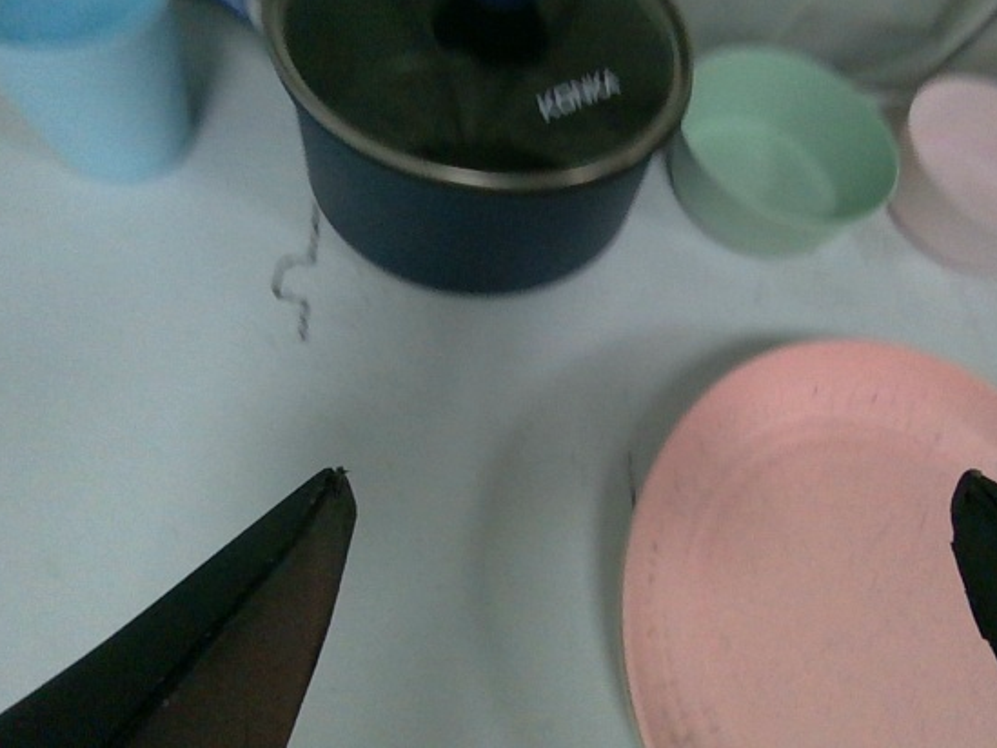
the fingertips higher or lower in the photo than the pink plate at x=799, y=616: higher
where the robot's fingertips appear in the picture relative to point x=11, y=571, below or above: above
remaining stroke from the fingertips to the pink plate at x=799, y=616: 0.103 metres
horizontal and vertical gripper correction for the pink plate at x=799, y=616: 0.078 metres right, 0.164 metres down
